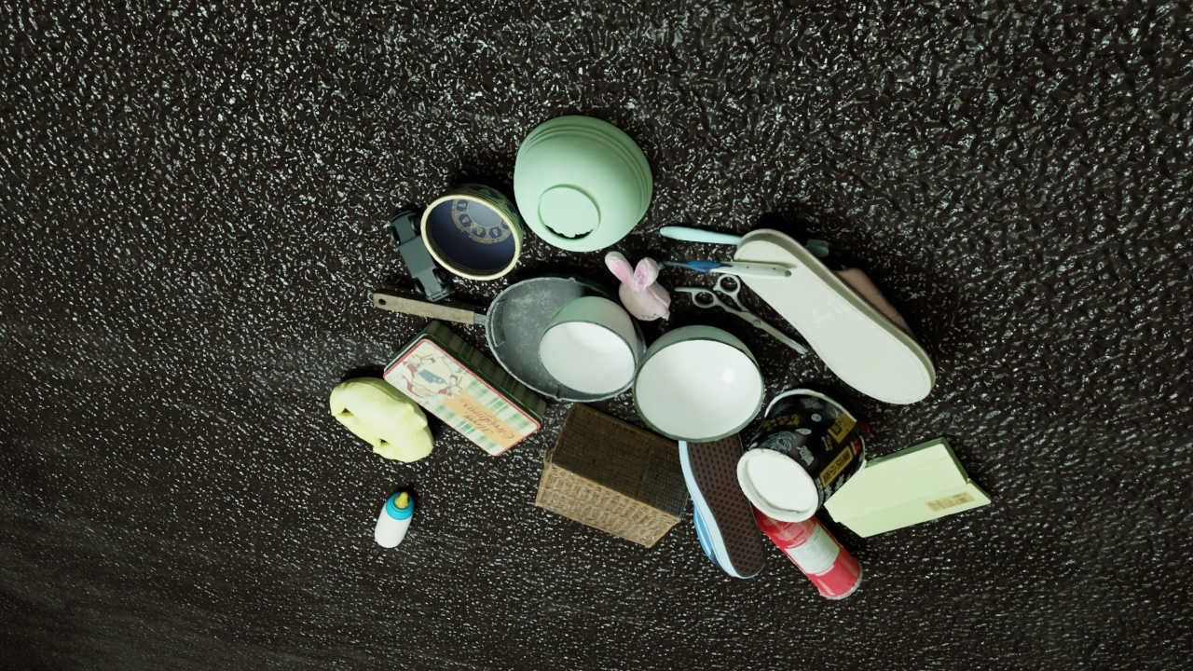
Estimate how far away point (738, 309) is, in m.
0.988
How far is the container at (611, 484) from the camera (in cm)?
116.6
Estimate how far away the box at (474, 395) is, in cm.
116.3
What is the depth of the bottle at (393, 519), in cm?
140.6
